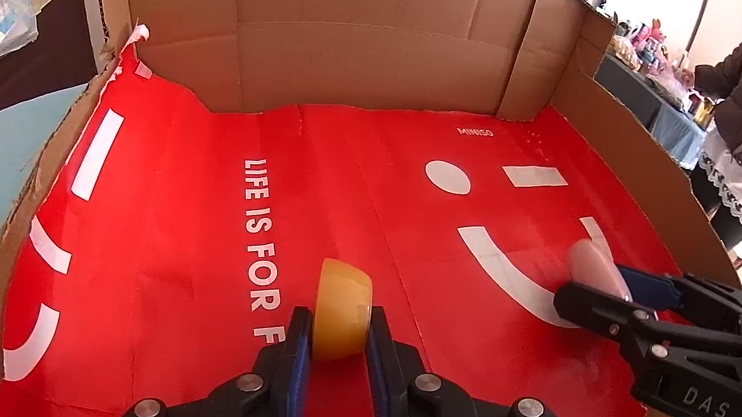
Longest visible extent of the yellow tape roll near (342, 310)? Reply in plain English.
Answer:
Approximately 3.3 cm.
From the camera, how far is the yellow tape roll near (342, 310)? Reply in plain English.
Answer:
10.5 cm from the camera.
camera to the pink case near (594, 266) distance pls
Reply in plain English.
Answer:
Maybe 13.0 cm.
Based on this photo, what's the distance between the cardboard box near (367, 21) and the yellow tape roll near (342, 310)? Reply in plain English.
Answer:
It comes to 18.3 cm.
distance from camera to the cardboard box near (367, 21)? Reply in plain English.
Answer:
It's 18.8 cm away.
